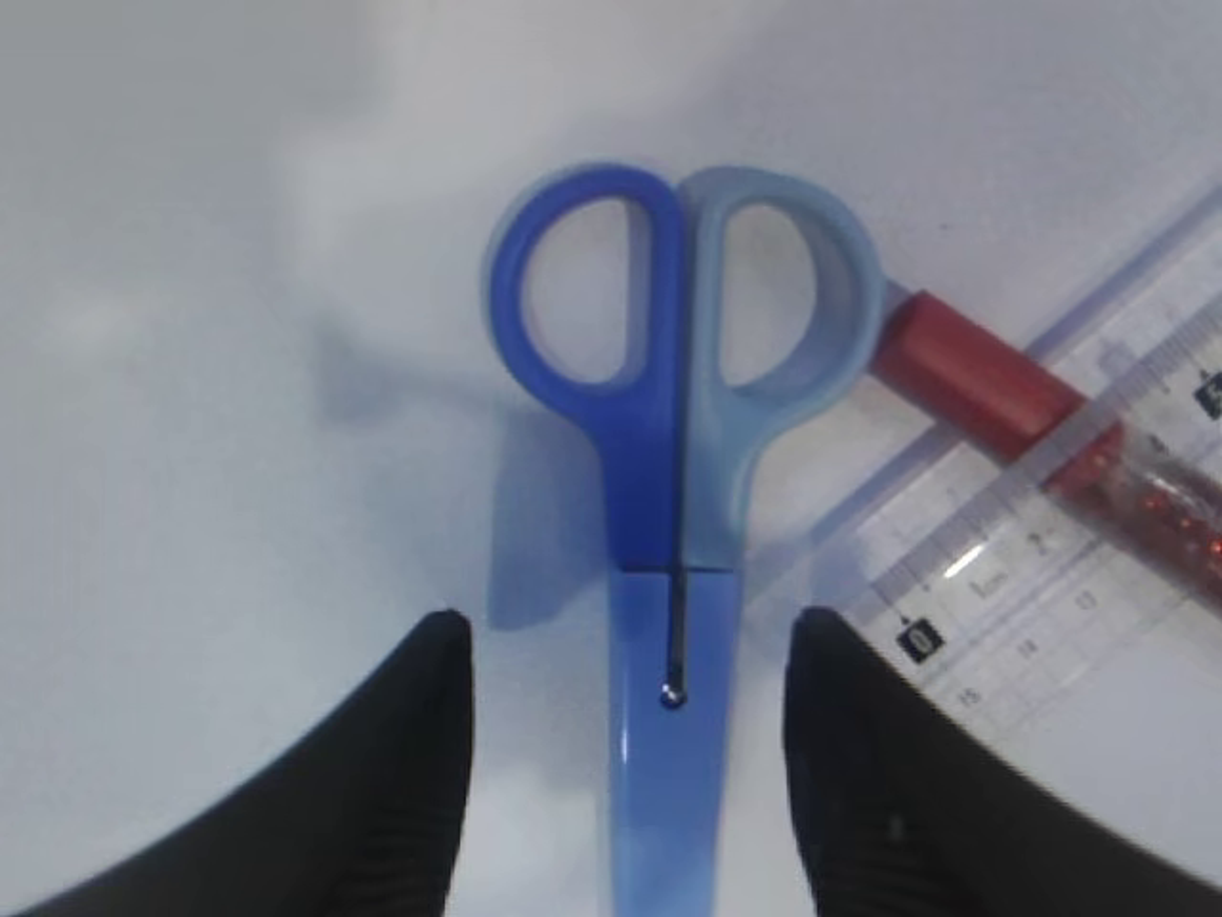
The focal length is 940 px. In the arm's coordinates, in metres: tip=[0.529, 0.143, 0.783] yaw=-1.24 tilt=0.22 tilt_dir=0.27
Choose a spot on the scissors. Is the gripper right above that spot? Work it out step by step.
Scissors: pixel (673, 575)
Going straight down, the gripper lands at: (627, 652)
Offset right in the image ≈ 0.007 m
Offset up in the image ≈ 0.010 m
Image right, in the arm's axes = (cos(yaw), sin(yaw)) = (cos(-1.24), sin(-1.24)) = (0.325, -0.946)
Image up, in the arm's axes = (-sin(yaw), cos(yaw)) = (0.946, 0.325)
Move = offset right × image right + offset up × image up = 0.007 × (0.325, -0.946) + 0.010 × (0.946, 0.325) = (0.012, -0.003) m
Goal = tip + move = (0.529, 0.143) + (0.012, -0.003) = (0.541, 0.140) m
Distance to move = √(0.012² + (-0.003)²) = 0.012 m
Lined up (within 0.02 m)? 0.012 < 0.02, so yes
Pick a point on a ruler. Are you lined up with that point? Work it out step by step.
Ruler: pixel (1070, 554)
Going straight down, the gripper lands at: (627, 652)
Offset right in the image ≈ 0.061 m
Offset up in the image ≈ 0.013 m
Image right, in the arm's axes = (cos(yaw), sin(yaw)) = (cos(-1.24), sin(-1.24)) = (0.325, -0.946)
Image up, in the arm's axes = (-sin(yaw), cos(yaw)) = (0.946, 0.325)
Move = offset right × image right + offset up × image up = 0.061 × (0.325, -0.946) + 0.013 × (0.946, 0.325) = (0.032, -0.053) m
Goal = tip + move = (0.529, 0.143) + (0.032, -0.053) = (0.561, 0.090) m
Distance to move = √(0.032² + (-0.053)²) = 0.062 m
Lined up (within 0.02 m)? 0.062 ≥ 0.02, so no
